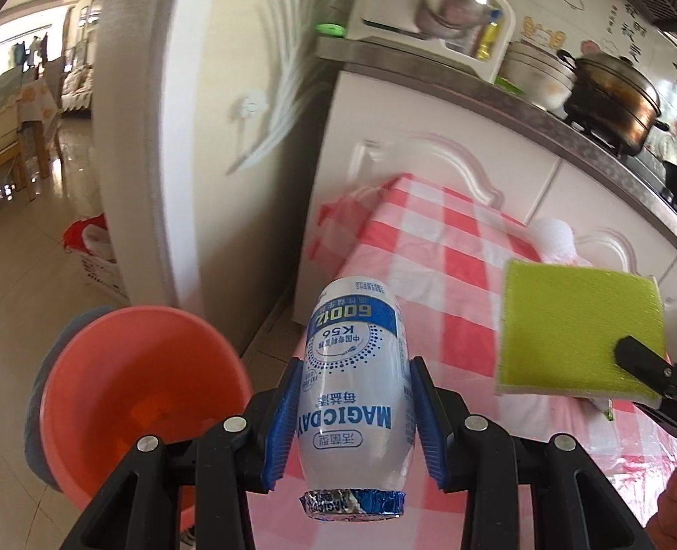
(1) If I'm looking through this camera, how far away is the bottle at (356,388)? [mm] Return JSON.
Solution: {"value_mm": 89}
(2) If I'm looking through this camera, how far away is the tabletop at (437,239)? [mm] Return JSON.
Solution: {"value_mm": 352}
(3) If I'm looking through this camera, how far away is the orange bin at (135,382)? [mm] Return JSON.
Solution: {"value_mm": 302}
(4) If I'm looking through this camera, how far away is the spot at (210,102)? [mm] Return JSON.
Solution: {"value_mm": 316}
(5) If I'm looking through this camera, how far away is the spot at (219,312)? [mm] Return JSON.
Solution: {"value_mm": 578}
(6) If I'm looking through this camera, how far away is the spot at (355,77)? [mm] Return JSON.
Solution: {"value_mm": 426}
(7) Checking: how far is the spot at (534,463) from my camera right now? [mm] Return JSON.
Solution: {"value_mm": 57}
